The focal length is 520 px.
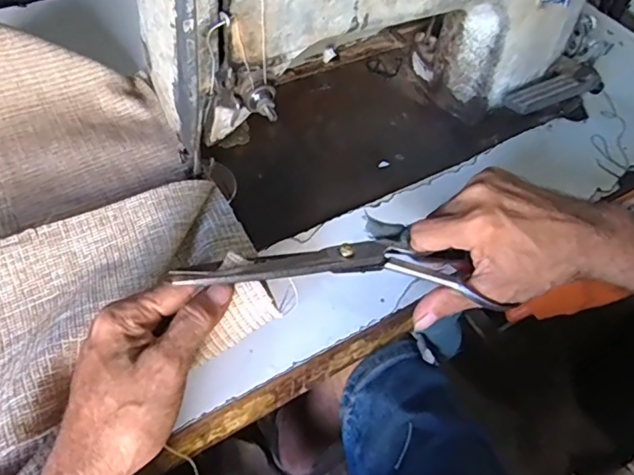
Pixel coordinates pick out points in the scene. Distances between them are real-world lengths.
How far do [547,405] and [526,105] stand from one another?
95.1cm

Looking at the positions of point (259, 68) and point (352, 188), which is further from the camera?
point (352, 188)

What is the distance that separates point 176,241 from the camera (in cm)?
41.2

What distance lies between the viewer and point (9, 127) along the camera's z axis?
46.0 centimetres

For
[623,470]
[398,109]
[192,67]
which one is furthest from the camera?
[623,470]

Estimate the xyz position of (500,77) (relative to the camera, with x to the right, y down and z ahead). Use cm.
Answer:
(18.2, -16.0, 51.6)

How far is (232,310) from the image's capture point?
349 millimetres

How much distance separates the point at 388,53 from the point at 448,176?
201 mm

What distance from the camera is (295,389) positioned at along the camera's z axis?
40.5 centimetres

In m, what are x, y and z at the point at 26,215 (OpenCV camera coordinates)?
(-0.240, -0.019, 0.421)

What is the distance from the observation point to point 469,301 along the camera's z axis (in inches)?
14.76

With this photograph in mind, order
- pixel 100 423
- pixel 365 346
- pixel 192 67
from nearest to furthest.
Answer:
pixel 100 423 < pixel 192 67 < pixel 365 346

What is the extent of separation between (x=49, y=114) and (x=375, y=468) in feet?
1.616

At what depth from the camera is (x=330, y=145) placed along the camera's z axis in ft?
1.694

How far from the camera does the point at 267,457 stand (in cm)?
102.6

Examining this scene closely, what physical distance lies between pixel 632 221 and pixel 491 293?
107 mm

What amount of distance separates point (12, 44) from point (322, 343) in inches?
14.95

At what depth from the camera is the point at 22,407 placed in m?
0.317

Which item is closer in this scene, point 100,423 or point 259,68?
point 100,423

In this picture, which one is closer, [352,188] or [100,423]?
[100,423]

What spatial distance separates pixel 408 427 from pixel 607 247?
29.5cm

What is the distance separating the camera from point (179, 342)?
0.303 m

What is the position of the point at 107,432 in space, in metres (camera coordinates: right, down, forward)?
(-0.109, 0.100, 0.279)
